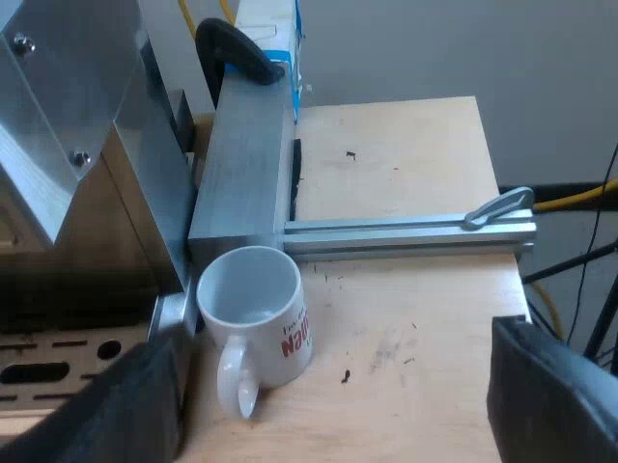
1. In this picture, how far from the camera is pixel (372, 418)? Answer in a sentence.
Pixel (372, 418) appears at a camera distance of 0.475m.
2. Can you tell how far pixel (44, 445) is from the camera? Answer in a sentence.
Relative to the camera, pixel (44, 445) sits at a depth of 0.073m.
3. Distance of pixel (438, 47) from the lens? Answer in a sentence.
From where the picture was taken, pixel (438, 47) is about 1.267m away.
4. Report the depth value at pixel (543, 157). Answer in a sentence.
Pixel (543, 157) sits 1.464m from the camera.
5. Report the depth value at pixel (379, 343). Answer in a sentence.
In camera coordinates, pixel (379, 343) has a depth of 0.523m.
